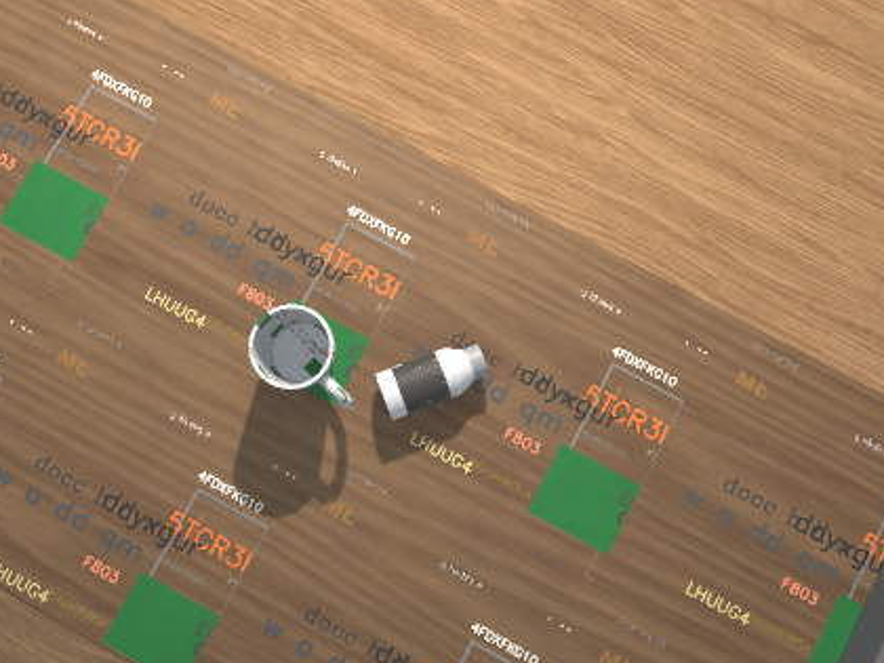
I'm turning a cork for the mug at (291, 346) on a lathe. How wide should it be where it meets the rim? about 6cm
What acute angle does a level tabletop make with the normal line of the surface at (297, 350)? about 90°
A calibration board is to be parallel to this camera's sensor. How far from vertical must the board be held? about 84°
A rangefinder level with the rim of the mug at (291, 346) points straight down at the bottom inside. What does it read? about 9cm
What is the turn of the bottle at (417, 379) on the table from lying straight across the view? about 21°
